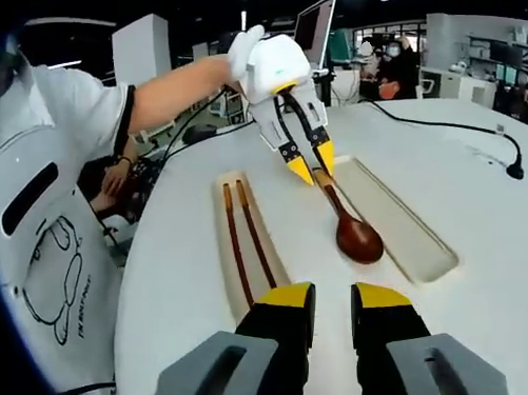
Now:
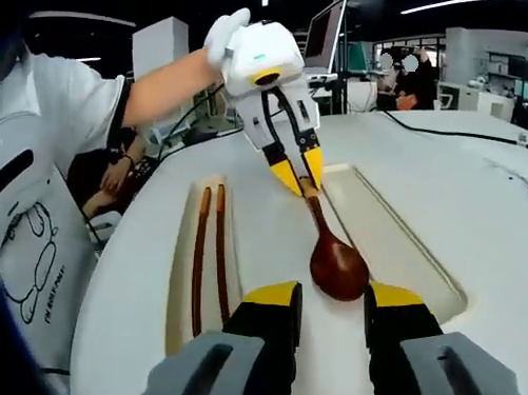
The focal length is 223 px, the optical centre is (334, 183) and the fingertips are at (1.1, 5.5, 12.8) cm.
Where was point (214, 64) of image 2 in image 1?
[236, 78]
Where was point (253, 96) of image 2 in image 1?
[267, 102]
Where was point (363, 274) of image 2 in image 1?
[378, 244]
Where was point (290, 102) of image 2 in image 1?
[301, 105]
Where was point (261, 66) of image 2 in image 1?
[282, 80]
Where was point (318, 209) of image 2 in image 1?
[334, 195]
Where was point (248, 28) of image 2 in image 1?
[264, 43]
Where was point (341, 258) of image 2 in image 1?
[361, 233]
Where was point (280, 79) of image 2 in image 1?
[294, 87]
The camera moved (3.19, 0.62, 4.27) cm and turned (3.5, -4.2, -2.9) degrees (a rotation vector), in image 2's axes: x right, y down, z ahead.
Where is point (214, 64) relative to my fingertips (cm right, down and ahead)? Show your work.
In image 1: (236, 78)
Lens distortion: too large to triangulate
Depth by eye ≈ 15.4 cm
Right of the camera ≈ -10.6 cm
Down from the camera ≈ -10.5 cm
From the fingertips = (right, down, depth) - fingertips = (-10.6, -10.5, 15.4) - (1.1, 5.5, 12.8) = (-11.7, -16.0, 2.6) cm
If I closed now, would that point be between the fingertips? no
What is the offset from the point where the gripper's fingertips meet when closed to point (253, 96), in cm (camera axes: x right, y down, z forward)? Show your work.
In image 1: (267, 102)
Lens distortion: too large to triangulate
Depth by eye ≈ 21.0 cm
Right of the camera ≈ -8.5 cm
Down from the camera ≈ -9.2 cm
From the fingertips = (right, down, depth) - fingertips = (-8.5, -9.2, 21.0) - (1.1, 5.5, 12.8) = (-9.6, -14.7, 8.2) cm
If I closed now, would that point be between the fingertips? no
